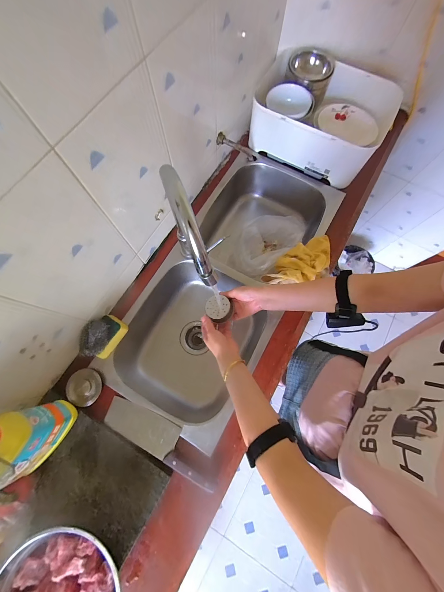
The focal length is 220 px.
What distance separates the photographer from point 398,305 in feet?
1.200

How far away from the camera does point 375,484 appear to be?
0.215m

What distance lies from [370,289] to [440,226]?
1054 mm

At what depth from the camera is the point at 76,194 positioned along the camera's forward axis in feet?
1.131

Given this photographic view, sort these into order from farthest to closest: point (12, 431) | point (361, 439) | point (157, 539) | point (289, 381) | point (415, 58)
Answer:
point (415, 58)
point (289, 381)
point (157, 539)
point (12, 431)
point (361, 439)

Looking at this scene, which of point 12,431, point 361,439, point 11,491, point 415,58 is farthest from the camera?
point 415,58

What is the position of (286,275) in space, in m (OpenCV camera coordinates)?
(0.175, -0.056, 0.603)

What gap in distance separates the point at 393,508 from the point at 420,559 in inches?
1.44

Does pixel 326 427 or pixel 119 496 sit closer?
pixel 326 427

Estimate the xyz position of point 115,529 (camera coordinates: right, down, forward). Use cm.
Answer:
(-21.7, 47.4, 45.0)

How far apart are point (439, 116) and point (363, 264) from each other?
648 millimetres

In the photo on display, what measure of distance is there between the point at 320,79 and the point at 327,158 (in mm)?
234

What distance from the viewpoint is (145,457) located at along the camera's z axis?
0.489 metres

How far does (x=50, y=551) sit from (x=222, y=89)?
3.617ft

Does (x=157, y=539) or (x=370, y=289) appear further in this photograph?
(x=157, y=539)

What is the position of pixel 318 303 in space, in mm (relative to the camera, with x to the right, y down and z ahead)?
(193, 15, 444)

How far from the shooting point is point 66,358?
533 millimetres

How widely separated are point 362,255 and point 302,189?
0.757 meters

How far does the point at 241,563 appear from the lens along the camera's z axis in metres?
1.040

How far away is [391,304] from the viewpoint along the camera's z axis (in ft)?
1.230

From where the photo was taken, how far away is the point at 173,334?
2.358ft

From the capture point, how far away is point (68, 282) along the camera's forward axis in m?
0.422

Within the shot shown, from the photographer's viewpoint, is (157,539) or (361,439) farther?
(157,539)
